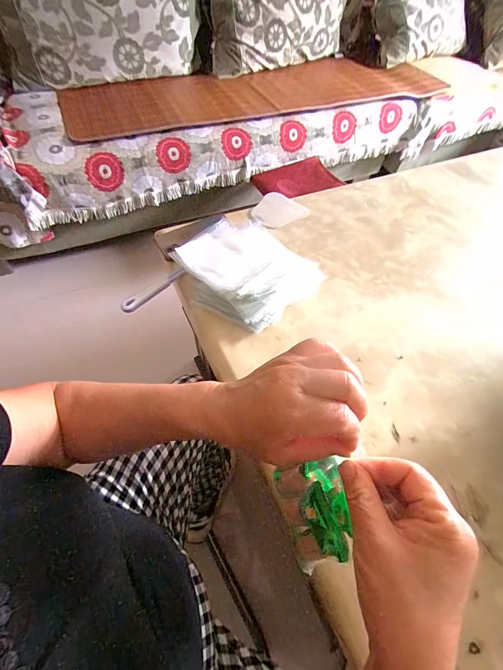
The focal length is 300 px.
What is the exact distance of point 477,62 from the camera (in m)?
1.527

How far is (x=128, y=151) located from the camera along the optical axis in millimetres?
973

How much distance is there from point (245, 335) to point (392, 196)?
1.847 ft

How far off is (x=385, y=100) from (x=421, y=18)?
0.512 m

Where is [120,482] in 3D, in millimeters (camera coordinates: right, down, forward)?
(-186, 212, 427)

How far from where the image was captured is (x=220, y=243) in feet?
1.859

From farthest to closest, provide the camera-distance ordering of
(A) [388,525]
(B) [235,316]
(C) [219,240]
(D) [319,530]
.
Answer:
1. (C) [219,240]
2. (B) [235,316]
3. (D) [319,530]
4. (A) [388,525]

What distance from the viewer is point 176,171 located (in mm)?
1069

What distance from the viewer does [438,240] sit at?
68.7 cm

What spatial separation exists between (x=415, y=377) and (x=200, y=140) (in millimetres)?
999

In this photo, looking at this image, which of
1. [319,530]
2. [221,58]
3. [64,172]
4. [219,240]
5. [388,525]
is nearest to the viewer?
[388,525]

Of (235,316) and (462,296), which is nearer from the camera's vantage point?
(235,316)

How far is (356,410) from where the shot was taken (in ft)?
0.659

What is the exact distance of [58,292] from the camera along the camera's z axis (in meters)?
1.212

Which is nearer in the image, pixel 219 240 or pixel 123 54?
pixel 219 240

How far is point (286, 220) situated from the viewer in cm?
68.8

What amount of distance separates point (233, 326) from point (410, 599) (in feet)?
1.351

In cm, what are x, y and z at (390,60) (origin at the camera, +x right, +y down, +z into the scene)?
(65.2, -128.4, 144.1)

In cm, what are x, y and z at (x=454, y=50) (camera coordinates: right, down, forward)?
(101.9, -142.7, 154.6)

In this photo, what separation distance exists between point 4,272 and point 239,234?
1082 mm

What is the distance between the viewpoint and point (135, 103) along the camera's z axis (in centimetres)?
117.1

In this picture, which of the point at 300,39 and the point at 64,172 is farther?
the point at 300,39

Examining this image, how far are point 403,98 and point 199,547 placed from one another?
1.724 meters
